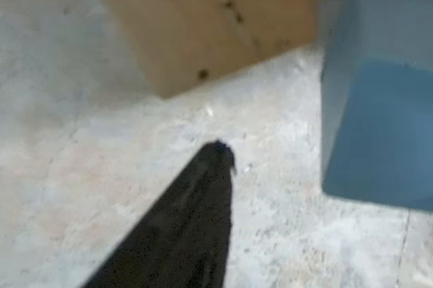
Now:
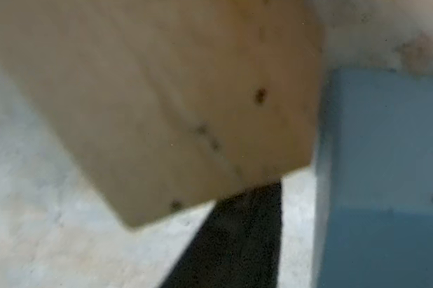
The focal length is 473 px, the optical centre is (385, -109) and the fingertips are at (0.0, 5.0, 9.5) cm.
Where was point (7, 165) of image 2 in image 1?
[30, 80]
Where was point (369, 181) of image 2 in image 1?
[386, 42]
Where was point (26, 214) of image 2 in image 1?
[44, 129]
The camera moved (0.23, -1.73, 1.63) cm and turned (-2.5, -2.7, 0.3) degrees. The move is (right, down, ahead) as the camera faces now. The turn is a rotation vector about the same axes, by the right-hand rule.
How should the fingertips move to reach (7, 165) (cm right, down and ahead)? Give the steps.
Match in image 1: (30, 80)
Lens distortion: small
Corrected for the turn = (30, 80) rotated by (2.5, 2.7, -0.3) degrees = (70, 52)
Parallax in y = 52 - 165 = -113 px
Pixels from centre = 52 - (-109) = 161 px
Depth = (focal length * move down - pixels from centre * move ahead) / parallax = (473 * (-1.73) - 161 * 1.63) / (-113) = (-818.29 - 262.43) / (-113) = -1080.72 / (-113) = 9.6 cm
Right of the camera ≈ -7.7 cm
Down from the camera ≈ 5.2 cm
From the fingertips = (right, down, depth) - fingertips = (-7.7, 5.2, 9.6) - (0.0, 5.0, 9.5) = (-7.7, 0.2, 0.1) cm
Between the fingers? no
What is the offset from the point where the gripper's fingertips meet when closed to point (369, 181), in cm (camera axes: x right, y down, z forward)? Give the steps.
Match in image 1: (386, 42)
Lens distortion: small
Corrected for the turn = (386, 42) rotated by (2.5, 2.7, -0.3) degrees = (409, 20)
Parallax in y = 20 - 181 = -161 px
Pixels from centre = 20 - (-109) = 129 px
Depth = (focal length * move down - pixels from centre * move ahead) / parallax = (473 * (-1.73) - 129 * 1.63) / (-161) = (-818.29 - 210.27) / (-161) = -1028.56 / (-161) = 6.4 cm
Right of the camera ≈ -0.2 cm
Down from the camera ≈ 3.7 cm
From the fingertips = (right, down, depth) - fingertips = (-0.2, 3.7, 6.4) - (0.0, 5.0, 9.5) = (-0.2, -1.3, -3.1) cm
Between the fingers? no
